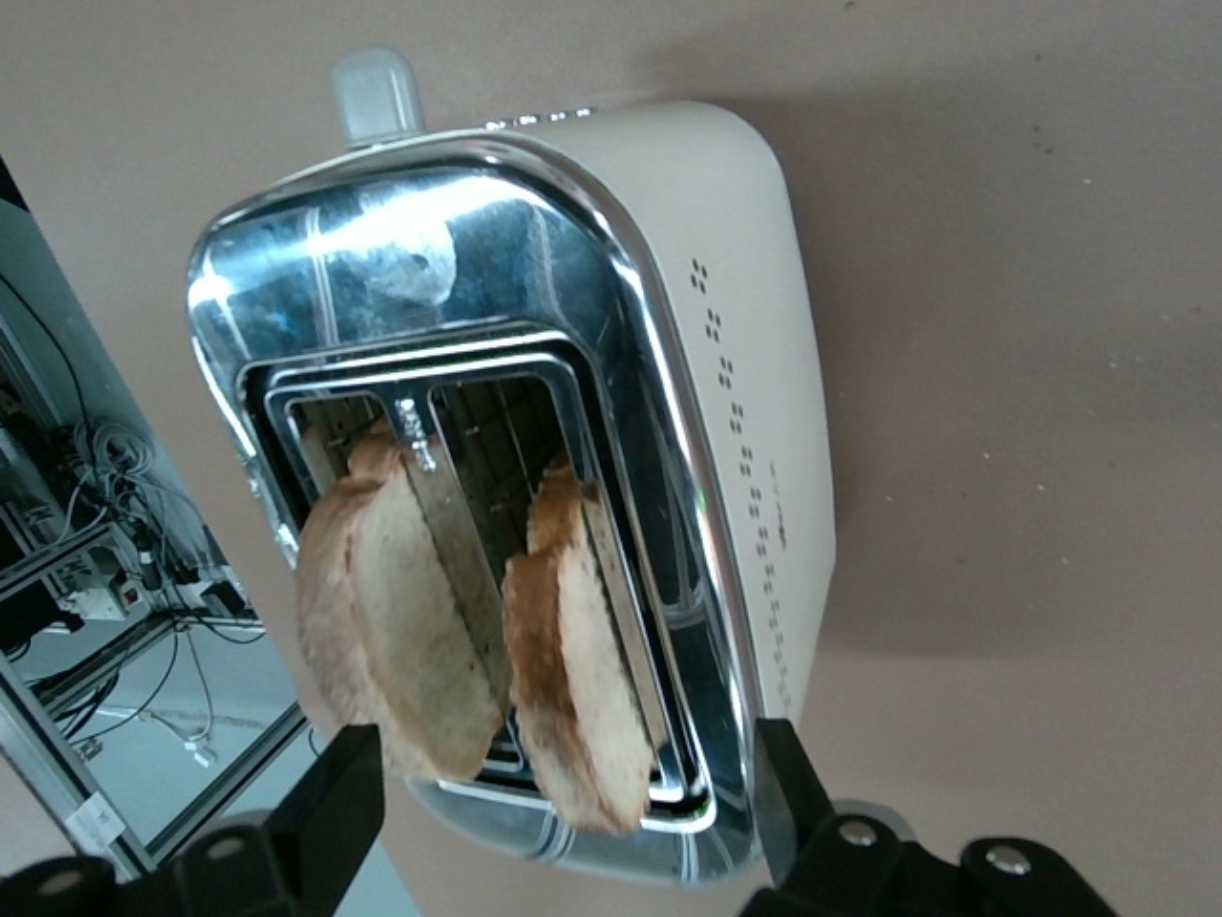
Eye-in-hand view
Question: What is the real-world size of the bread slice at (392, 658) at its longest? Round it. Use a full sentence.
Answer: Lengthwise, the bread slice at (392, 658) comes in at around 9 cm.

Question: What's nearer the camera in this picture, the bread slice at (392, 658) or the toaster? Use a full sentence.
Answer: When the bread slice at (392, 658) and the toaster are compared by distance to the camera, the closer is the toaster.

